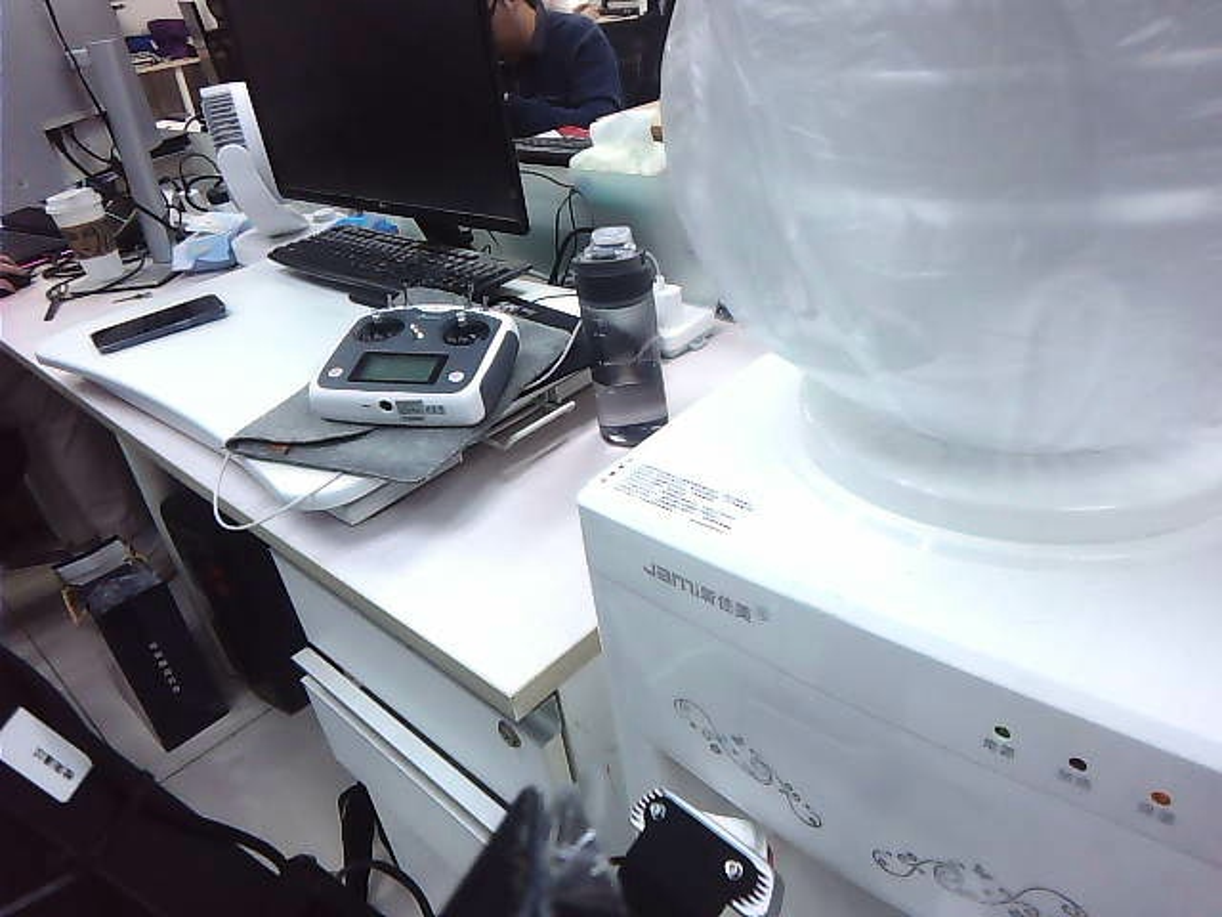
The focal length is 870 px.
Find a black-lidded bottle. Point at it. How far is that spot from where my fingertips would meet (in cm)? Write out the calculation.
Where the fingertips would meet: pixel (540, 794), depth ≈ 9.6 cm
Black-lidded bottle: pixel (613, 268), depth ≈ 76.1 cm
Forward = object depth − fingertip depth = 76.1 − 9.6 = 66.5 cm
Right of the fingertips ≈ 0.2 cm
Down from the fingertips ≈ -20.1 cm
Total distance = √(forward² + right² + down²) = √(66.5² + 0.2² + (-20.1)²) = 69.5 cm
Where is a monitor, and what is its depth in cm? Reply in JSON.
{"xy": [375, 94], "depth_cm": 107.2}
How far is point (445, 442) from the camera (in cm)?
75.9
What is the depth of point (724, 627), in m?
0.370
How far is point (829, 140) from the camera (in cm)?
27.1
